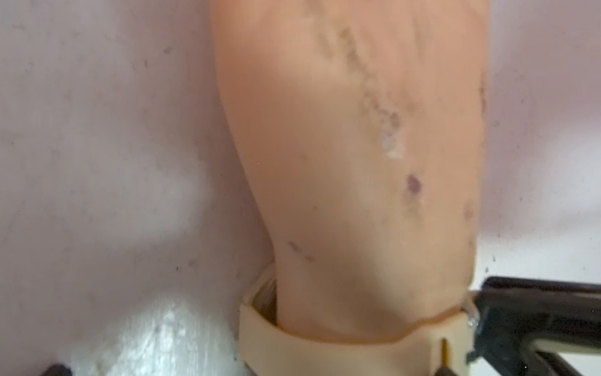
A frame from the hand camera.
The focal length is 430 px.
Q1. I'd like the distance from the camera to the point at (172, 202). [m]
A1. 0.103 m

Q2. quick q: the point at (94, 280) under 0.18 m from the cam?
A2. yes

